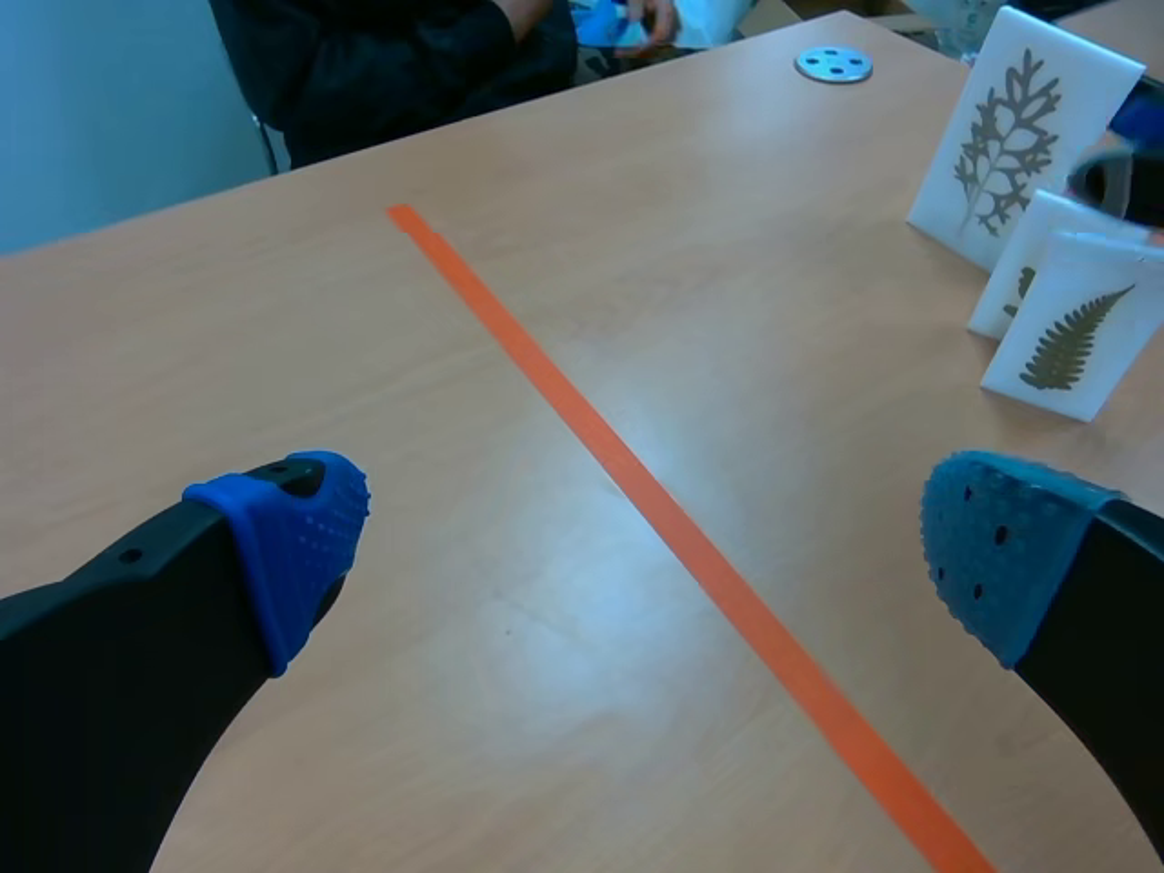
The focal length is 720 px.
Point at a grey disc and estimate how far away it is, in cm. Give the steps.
Pixel: (835, 68)
Edges: (795, 65), (872, 65)
Apparent size = 872 - 795 = 77 px
Physical size ≈ 7.1 cm
Distance from the camera = focal length × physical size / apparent size = 720 × 7.1 / 77 = 66.4 cm
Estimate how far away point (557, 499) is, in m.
0.38
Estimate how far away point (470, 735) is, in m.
0.30
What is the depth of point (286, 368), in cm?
43.3
